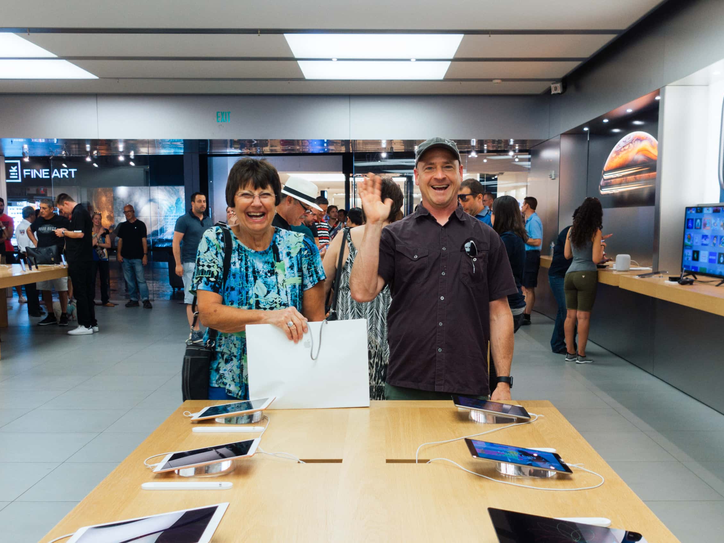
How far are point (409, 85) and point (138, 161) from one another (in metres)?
5.29

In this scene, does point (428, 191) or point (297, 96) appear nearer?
point (428, 191)

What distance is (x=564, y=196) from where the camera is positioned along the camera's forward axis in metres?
7.73

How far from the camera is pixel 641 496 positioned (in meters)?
2.75

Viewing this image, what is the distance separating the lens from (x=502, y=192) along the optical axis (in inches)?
362

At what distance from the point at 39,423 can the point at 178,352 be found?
2113 mm

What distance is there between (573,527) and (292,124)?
788 cm

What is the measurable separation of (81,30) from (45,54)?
3.75ft

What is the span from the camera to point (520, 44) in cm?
581

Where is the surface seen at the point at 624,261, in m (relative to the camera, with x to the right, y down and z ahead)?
(2.70, -0.11, 5.54)

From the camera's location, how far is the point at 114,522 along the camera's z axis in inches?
43.8

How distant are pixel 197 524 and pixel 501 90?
7.84 m

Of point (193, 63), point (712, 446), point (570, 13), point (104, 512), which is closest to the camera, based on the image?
point (104, 512)

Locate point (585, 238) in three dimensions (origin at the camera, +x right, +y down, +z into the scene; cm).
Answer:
(226, -34, 545)

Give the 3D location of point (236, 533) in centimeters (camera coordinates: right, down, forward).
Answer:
(-26, 55, 114)

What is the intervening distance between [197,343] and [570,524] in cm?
154

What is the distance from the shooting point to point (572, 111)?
7.12m

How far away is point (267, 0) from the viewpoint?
4.69m

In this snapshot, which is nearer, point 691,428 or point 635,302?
point 691,428

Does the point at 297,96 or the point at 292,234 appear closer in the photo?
the point at 292,234

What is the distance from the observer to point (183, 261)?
24.0 ft

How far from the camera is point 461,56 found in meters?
6.25

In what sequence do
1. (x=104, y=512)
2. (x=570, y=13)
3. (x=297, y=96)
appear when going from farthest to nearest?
1. (x=297, y=96)
2. (x=570, y=13)
3. (x=104, y=512)
